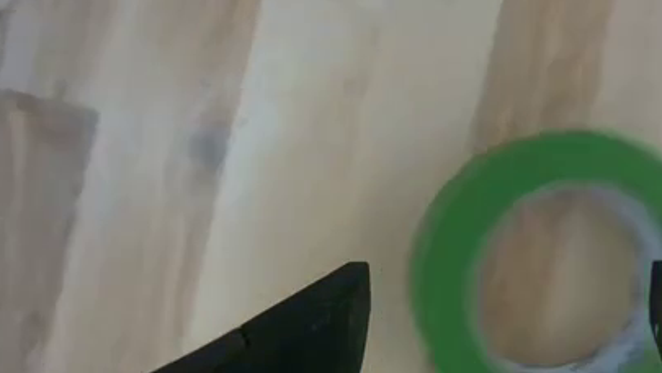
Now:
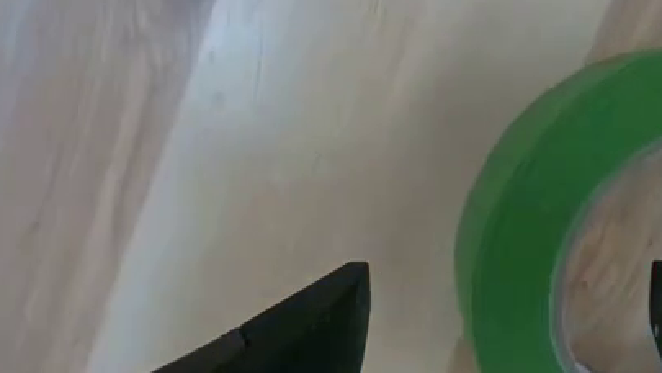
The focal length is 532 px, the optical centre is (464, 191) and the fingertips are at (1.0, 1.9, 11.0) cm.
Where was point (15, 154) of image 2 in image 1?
[106, 291]
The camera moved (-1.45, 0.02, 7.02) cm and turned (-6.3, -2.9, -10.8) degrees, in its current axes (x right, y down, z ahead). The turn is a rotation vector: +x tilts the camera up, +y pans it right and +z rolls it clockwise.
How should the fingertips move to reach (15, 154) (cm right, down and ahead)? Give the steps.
Same point in image 1: (106, 291)
Lens distortion: small
Without the rotation = (106, 291) rotated by (6.3, 2.9, 10.8) degrees = (140, 166)
Disparity in x = 140 − 15 = 125 px
Pixels from centre = 140 − 464 = -324 px
Depth = (focal length × move right − pixels from centre × move ahead) ÷ disparity = (532 × (-1.45) − (-324) × 7.02) ÷ 125 = (-771.4 − (-2274.48)) ÷ 125 = 1503.08 ÷ 125 = 12.0 cm
Right of the camera ≈ -10.3 cm
Down from the camera ≈ -0.9 cm
From the fingertips = (right, down, depth) − fingertips = (-10.3, -0.9, 12.0) − (1.0, 1.9, 11.0) = (-11.3, -2.8, 1.0) cm
Between the fingers? no
